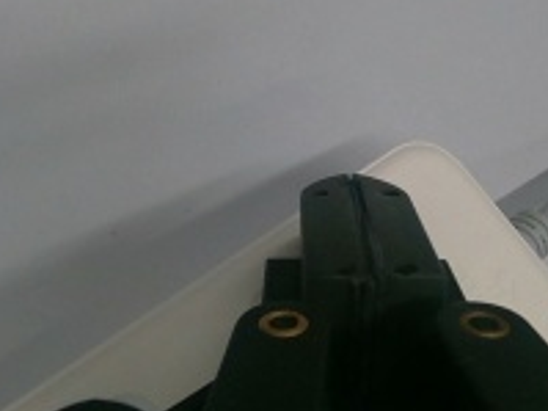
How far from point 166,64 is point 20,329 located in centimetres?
7.2

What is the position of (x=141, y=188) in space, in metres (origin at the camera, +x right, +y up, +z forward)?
(-0.030, 0.004, 0.138)

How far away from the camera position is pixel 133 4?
156 mm

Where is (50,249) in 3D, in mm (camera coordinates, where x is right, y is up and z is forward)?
(-47, -9, 127)

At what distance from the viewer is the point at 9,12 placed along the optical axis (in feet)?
0.476

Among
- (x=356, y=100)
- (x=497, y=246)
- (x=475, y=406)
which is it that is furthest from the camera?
(x=356, y=100)

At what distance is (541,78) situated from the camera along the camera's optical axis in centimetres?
18.9

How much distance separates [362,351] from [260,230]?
0.220ft

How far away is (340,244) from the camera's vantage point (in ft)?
0.278

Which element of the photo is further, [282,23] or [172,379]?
[282,23]

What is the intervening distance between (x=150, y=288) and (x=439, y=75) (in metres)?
0.106

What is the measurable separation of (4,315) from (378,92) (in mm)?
110

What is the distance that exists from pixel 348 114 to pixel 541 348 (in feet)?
0.341

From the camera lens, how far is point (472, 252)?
0.121 m

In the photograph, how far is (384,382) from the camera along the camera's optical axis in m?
0.079

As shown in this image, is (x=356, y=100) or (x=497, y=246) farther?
(x=356, y=100)

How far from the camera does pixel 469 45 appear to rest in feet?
0.608

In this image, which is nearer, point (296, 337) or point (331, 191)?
point (296, 337)

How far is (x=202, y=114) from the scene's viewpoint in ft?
0.490

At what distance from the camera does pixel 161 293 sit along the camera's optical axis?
13.1 cm

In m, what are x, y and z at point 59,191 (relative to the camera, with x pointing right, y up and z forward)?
(-0.047, 0.003, 0.133)

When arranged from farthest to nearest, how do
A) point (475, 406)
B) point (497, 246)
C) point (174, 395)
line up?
point (497, 246), point (174, 395), point (475, 406)

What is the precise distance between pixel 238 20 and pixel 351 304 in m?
0.109
